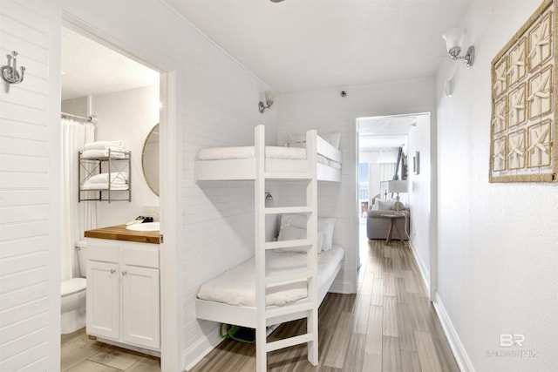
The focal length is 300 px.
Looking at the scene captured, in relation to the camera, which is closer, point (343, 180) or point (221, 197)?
point (221, 197)

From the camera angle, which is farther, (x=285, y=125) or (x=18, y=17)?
(x=285, y=125)

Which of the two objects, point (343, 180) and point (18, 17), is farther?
point (343, 180)

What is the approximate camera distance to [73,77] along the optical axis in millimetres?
2910

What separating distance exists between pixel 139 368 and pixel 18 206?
161cm

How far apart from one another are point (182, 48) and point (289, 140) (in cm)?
195

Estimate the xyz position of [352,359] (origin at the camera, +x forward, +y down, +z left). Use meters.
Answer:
(2.28, 1.34, -0.57)

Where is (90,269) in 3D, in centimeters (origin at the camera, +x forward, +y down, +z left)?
(247, 70, 157)

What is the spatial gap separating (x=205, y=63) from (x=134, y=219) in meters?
1.70

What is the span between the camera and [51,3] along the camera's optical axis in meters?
1.35

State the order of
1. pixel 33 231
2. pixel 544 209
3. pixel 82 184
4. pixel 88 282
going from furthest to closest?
pixel 82 184 → pixel 88 282 → pixel 33 231 → pixel 544 209

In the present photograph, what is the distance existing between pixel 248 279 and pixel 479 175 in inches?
71.2

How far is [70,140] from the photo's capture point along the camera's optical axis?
10.5 ft

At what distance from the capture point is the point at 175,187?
209 centimetres

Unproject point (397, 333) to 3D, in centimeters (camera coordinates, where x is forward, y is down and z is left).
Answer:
(267, 133, -107)

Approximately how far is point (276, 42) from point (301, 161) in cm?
115

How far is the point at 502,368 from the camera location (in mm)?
1451

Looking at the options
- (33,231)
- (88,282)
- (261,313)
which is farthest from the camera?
(88,282)

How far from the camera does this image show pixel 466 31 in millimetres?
1906

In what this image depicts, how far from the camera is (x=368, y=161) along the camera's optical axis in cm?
1021

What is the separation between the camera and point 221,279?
247cm

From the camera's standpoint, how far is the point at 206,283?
7.80 ft

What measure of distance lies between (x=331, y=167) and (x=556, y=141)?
207 cm
